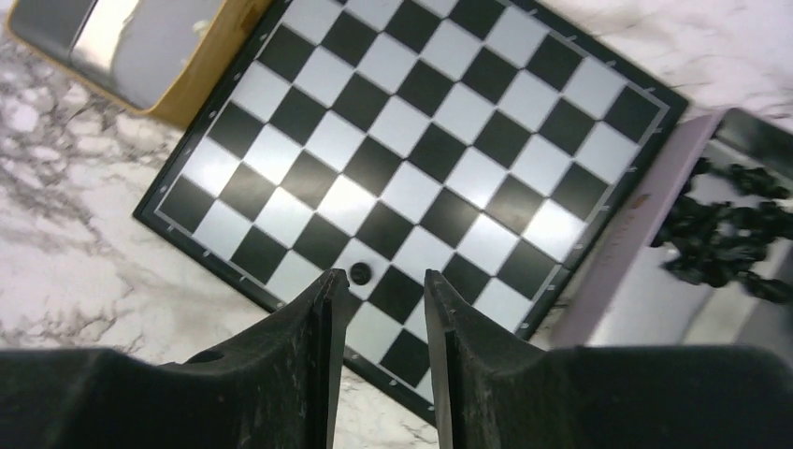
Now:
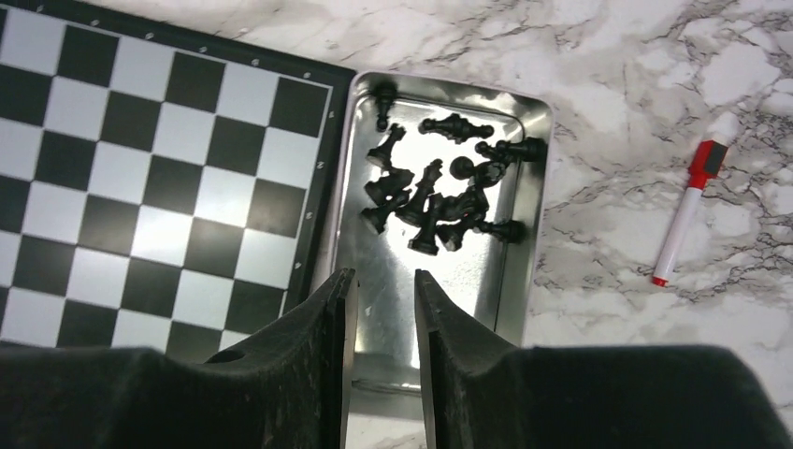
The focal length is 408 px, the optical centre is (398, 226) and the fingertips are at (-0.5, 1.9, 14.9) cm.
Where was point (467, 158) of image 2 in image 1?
[753, 211]
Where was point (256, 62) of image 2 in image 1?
[613, 63]
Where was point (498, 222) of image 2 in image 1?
[770, 279]
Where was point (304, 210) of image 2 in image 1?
[602, 202]
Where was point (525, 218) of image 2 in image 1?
out of view
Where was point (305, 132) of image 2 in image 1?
[630, 136]
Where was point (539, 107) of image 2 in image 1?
out of view
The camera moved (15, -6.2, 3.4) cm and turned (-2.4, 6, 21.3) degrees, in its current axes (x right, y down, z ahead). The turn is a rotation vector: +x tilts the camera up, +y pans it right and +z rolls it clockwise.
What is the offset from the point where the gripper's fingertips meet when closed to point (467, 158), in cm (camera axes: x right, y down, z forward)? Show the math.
In image 1: (753, 211)
Lens distortion: small
Without the rotation = (753, 211) rotated by (2.4, -6, -21.3) degrees = (658, 84)
Parallax in x = 658 − 467 = 191 px
Pixels from centre = 658 − 398 = 260 px
Depth = (focal length × move right − pixels from centre × move ahead) / parallax = (408 × 15 − 260 × 3.4) / 191 = (6120 − 884) / 191 = 5236 / 191 = 27.4 cm
Right of the camera = (x − centre x) × depth / focal length = (467 − 398) × 27.4 / 408 = 4.6 cm
Down from the camera = (y − centre y) × depth / focal length = (158 − 226) × 27.4 / 408 = -4.6 cm
From the fingertips = (right, down, depth) − fingertips = (4.6, -4.6, 27.4) − (-0.5, 1.9, 14.9) = (5.1, -6.5, 12.5) cm
Would closing now pinch that exact spot? no
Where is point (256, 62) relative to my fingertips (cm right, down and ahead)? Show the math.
In image 1: (613, 63)
Lens distortion: small
Without the rotation = (613, 63) rotated by (2.4, -6, -21.3) degrees = (492, -8)
Parallax in x = 492 − 256 = 236 px
Pixels from centre = 492 − 398 = 94 px
Depth = (focal length × move right − pixels from centre × move ahead) / parallax = (408 × 15 − 94 × 3.4) / 236 = (6120 − 319.6) / 236 = 5800.4 / 236 = 24.6 cm
Right of the camera ≈ -8.7 cm
Down from the camera ≈ -10.0 cm
From the fingertips = (right, down, depth) − fingertips = (-8.7, -10.0, 24.6) − (-0.5, 1.9, 14.9) = (-8.2, -11.9, 9.7) cm
Would closing now pinch that exact spot? no
